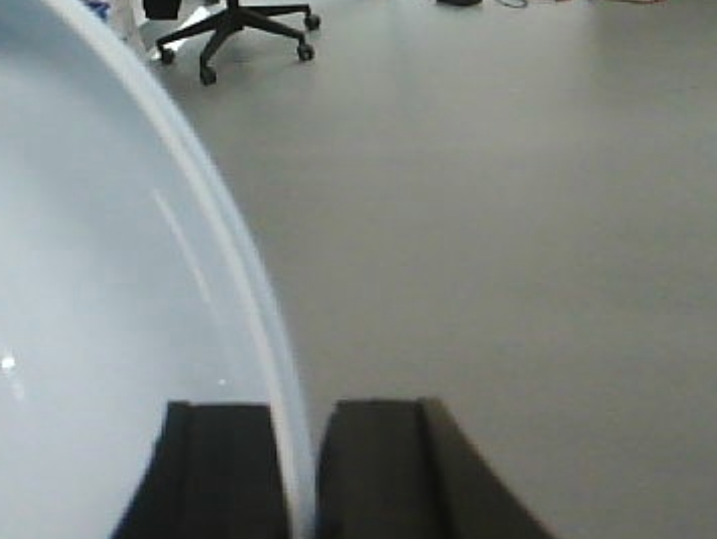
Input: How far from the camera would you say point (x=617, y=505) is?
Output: Close to 1.46 m.
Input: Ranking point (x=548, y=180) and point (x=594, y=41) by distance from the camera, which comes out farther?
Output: Point (x=594, y=41) is deeper.
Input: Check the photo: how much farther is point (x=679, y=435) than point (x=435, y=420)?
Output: Looks like 1.45 m.
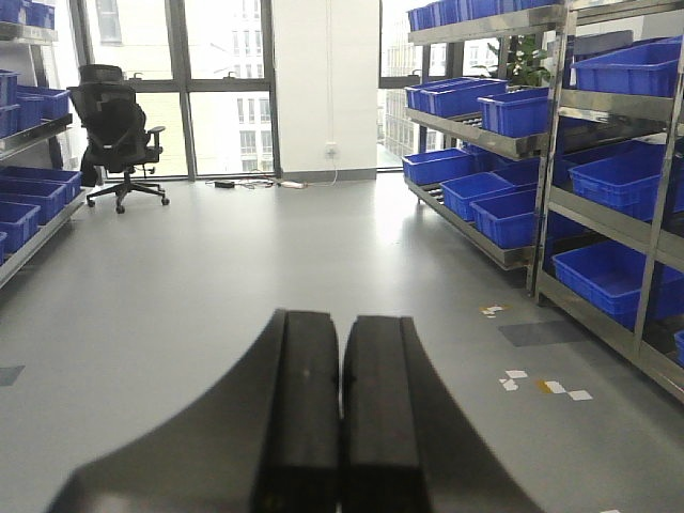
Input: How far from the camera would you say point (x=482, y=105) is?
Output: Close to 2.49 m.
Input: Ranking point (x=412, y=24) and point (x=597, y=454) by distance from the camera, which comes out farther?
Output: Point (x=412, y=24) is deeper.
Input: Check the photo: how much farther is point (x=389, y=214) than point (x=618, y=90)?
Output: Looks like 1.90 m.
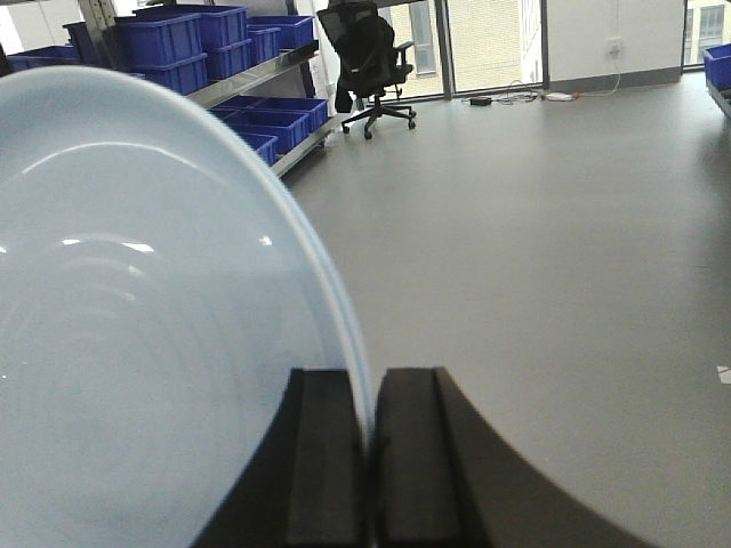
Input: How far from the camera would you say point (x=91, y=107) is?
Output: Close to 0.16 m.
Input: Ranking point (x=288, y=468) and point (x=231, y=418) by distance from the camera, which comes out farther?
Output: Point (x=231, y=418) is deeper.
